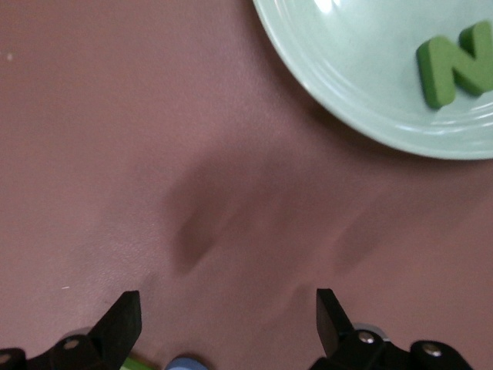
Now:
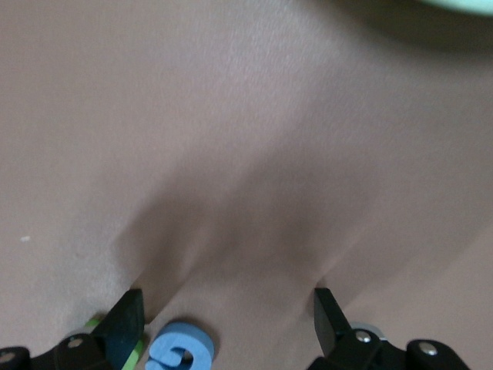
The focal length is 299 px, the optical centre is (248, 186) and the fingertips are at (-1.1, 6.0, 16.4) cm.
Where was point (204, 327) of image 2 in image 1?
[201, 360]
